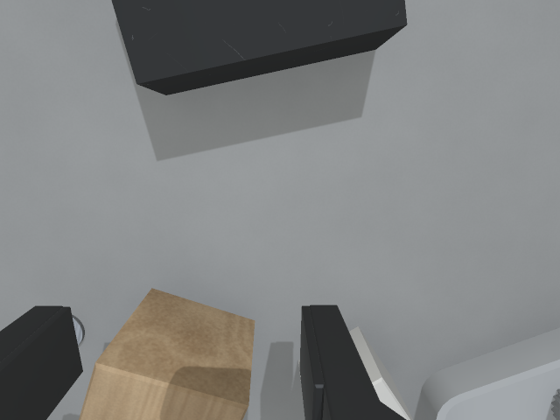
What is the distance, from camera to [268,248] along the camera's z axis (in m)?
0.149

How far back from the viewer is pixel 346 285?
15.5 centimetres

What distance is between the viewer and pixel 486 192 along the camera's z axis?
0.481ft

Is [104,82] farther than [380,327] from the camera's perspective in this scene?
No

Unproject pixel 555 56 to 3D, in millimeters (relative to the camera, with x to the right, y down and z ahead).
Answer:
(118, -66, 134)

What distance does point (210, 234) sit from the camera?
0.481 feet

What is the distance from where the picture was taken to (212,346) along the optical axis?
0.420ft

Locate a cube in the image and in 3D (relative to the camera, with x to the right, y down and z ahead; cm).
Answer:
[173,364], at (-3.8, 5.6, 11.2)

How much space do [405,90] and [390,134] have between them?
0.019m

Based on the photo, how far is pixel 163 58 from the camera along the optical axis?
0.101 m

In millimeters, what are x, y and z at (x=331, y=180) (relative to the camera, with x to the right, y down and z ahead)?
(23, -13, 143)

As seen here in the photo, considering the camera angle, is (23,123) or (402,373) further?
(402,373)

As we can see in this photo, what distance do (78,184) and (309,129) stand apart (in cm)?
10.5

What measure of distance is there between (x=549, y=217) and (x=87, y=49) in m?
0.220

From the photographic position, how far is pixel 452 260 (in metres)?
0.154

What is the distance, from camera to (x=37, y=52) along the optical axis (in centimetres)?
12.6

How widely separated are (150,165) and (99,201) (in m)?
0.029

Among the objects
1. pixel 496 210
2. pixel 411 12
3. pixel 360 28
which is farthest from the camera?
pixel 496 210
